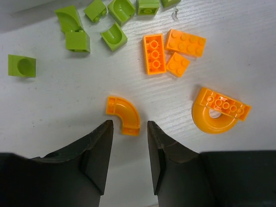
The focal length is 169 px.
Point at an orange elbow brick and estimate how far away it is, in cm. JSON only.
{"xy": [123, 112], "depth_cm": 15.1}
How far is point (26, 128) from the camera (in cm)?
15.0
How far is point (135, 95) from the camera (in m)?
0.154
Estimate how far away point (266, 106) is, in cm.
16.7
